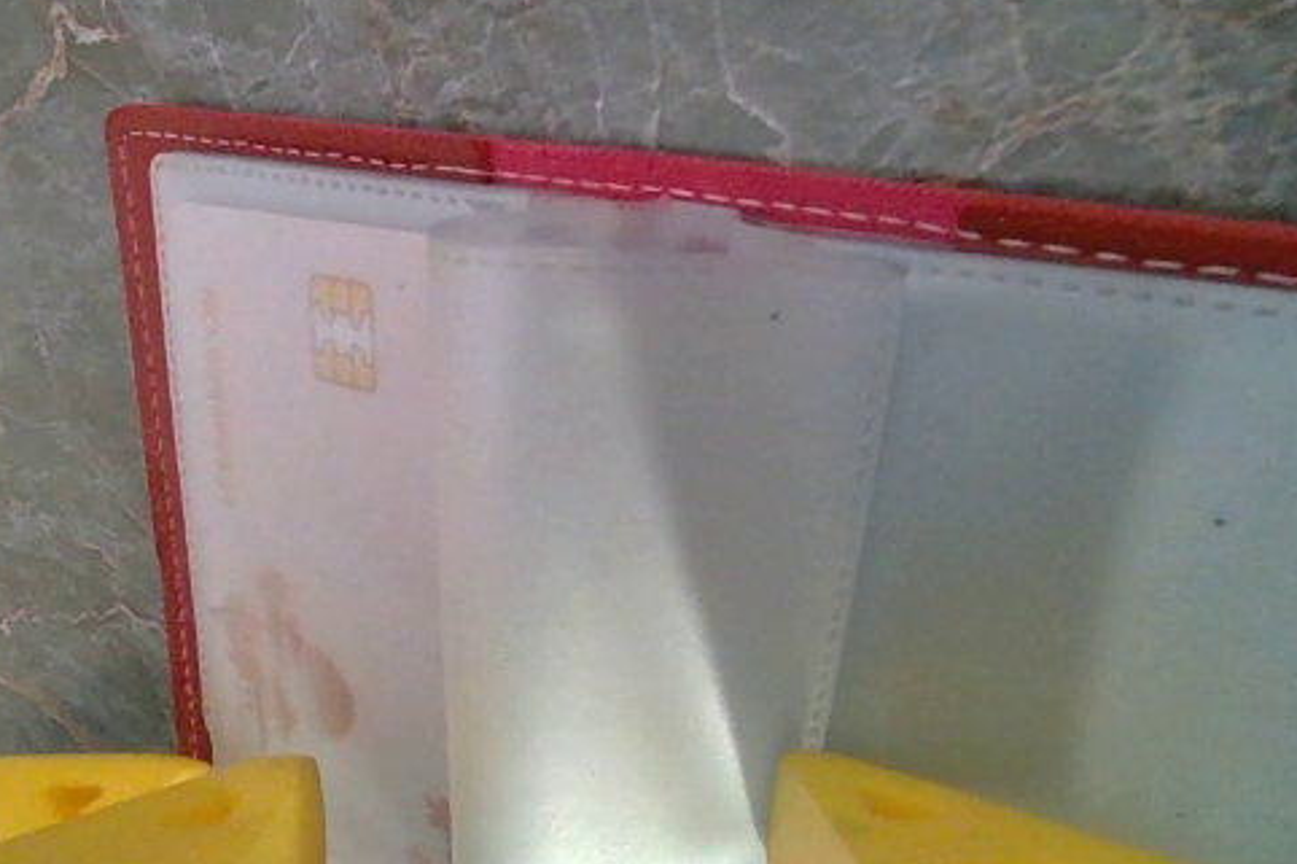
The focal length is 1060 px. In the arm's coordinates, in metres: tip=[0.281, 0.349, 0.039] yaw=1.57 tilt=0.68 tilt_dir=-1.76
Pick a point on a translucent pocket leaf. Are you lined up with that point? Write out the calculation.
Translucent pocket leaf: at (639, 631)
Going straight down, the gripper lands at: (561, 787)
Error right in the picture ≈ 0.005 m
Error up in the picture ≈ 0.017 m
Picture right, in the arm's axes = (cos(yaw), sin(yaw)) = (cos(1.57), sin(1.57)) = (0.001, 1.000)
Picture up, in the arm's axes = (-sin(yaw), cos(yaw)) = (-1.000, 0.001)
Move = error right × picture right + error up × picture up = 0.005 × (0.001, 1.000) + 0.017 × (-1.000, 0.001) = (-0.017, 0.005) m
Goal = tip + move = (0.281, 0.349) + (-0.017, 0.005) = (0.264, 0.354) m
Distance to move = √((-0.017)² + 0.005²) = 0.018 m
Lined up (within 0.02 m)? 0.018 < 0.02, so yes
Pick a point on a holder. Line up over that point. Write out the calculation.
Holder: at (154, 442)
Going straight down, the gripper lands at: (561, 787)
Error right in the picture ≈ -0.080 m
Error up in the picture ≈ 0.012 m
Picture right, in the arm's axes = (cos(yaw), sin(yaw)) = (cos(1.57), sin(1.57)) = (0.001, 1.000)
Picture up, in the arm's axes = (-sin(yaw), cos(yaw)) = (-1.000, 0.001)
Move = error right × picture right + error up × picture up = -0.080 × (0.001, 1.000) + 0.012 × (-1.000, 0.001) = (-0.012, -0.080) m
Goal = tip + move = (0.281, 0.349) + (-0.012, -0.080) = (0.269, 0.269) m
Distance to move = √((-0.012)² + (-0.080)²) = 0.081 m
Lined up before moving (within 0.02 m)? 0.081 ≥ 0.02, so no
